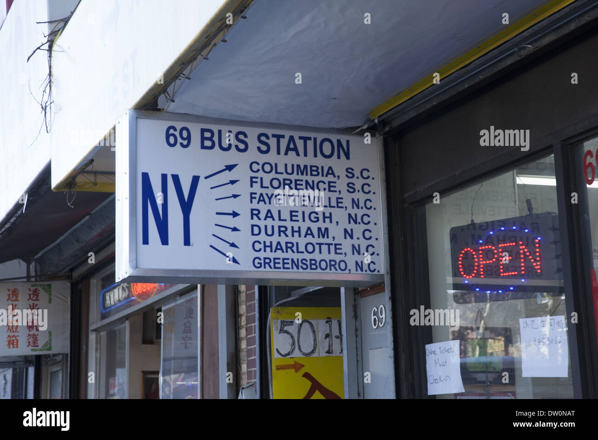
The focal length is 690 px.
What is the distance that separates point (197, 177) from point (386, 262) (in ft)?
3.69

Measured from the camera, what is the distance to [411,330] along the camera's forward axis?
3754mm

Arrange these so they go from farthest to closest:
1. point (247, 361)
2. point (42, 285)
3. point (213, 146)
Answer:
point (42, 285)
point (247, 361)
point (213, 146)

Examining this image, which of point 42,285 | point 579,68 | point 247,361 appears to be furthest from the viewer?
point 42,285

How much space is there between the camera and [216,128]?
343cm

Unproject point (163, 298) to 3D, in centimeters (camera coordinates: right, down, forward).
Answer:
(-139, 80, 712)

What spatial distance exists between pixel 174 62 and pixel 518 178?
1.63m

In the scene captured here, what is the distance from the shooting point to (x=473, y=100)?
340 centimetres

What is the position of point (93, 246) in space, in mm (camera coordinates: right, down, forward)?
(-2580, 337, 8703)

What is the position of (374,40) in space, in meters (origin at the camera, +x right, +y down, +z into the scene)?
(0.32, -0.76, 2.95)

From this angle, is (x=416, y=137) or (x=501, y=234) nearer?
(x=501, y=234)

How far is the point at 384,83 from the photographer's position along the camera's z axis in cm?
340

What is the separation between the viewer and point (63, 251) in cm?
872

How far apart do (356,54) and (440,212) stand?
107 cm

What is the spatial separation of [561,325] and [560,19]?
123 cm

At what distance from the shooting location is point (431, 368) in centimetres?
363

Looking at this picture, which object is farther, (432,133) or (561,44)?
(432,133)

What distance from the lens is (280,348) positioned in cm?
456

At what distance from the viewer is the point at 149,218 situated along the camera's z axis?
3.15 meters

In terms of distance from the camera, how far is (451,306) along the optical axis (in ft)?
11.6

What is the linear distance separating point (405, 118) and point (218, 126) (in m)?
1.00

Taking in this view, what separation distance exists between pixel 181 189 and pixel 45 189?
11.2 feet

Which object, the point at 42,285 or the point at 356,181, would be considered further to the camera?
the point at 42,285
